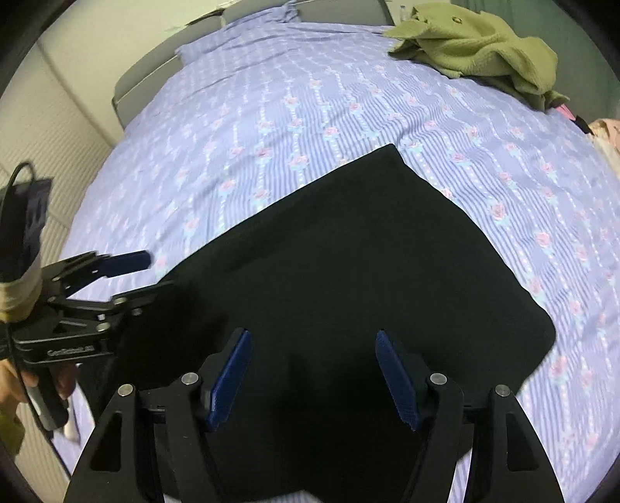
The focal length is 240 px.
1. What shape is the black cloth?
Roughly four-sided, with uneven edges
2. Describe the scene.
A black cloth lies spread on a bed covered with a lilac striped, flowered sheet. Black gripper jaws with blue pads reach in from the bottom, and another hand-held gripper is at the left. A crumpled green garment or cloth sits near the top right.
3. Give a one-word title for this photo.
Bedroom
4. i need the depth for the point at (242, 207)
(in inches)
10 inches
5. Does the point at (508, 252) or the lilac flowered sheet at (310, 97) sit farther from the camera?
the lilac flowered sheet at (310, 97)
